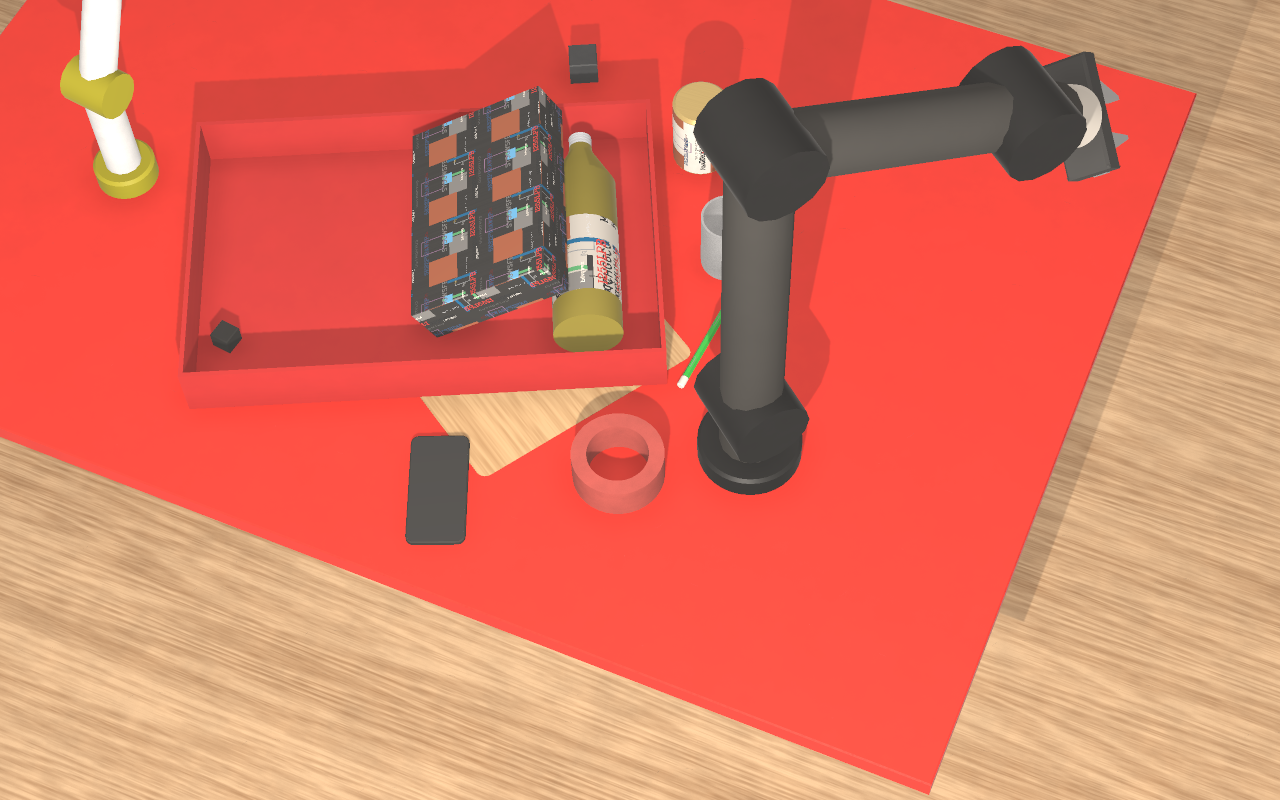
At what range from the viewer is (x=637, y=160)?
9.759 feet

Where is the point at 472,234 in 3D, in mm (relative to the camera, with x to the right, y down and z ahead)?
(-211, -209, 2797)

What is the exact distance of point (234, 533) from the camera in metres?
3.39

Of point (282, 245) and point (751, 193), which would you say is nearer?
point (751, 193)

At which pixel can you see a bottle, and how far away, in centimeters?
(589,255), 278.6 centimeters

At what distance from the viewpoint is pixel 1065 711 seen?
3208 millimetres

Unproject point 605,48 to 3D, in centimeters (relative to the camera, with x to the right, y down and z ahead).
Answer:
(-4.8, -48.8, 308.4)

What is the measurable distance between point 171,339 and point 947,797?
1.25 metres

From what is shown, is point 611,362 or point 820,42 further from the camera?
point 820,42

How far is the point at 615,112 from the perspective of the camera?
2.95 metres

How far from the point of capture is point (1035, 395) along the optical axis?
9.084 ft

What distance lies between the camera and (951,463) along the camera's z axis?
107.06 inches

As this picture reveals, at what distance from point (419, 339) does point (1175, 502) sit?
1253 mm

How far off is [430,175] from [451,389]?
0.990 ft

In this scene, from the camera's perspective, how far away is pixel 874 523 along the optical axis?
8.784ft

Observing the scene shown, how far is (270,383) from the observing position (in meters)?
2.74

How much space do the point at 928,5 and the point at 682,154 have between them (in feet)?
3.78

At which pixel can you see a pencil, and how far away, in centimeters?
[700, 351], 280.3 centimeters

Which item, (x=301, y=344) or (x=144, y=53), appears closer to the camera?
(x=301, y=344)
